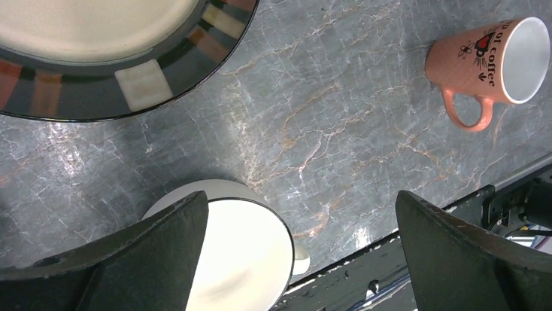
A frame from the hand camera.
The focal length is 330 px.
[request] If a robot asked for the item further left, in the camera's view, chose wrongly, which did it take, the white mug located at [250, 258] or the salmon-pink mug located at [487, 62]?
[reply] The salmon-pink mug.
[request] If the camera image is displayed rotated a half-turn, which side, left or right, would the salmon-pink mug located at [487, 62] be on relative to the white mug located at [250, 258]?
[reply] Left.
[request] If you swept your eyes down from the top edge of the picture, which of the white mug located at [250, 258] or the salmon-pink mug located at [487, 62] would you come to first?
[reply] The salmon-pink mug.
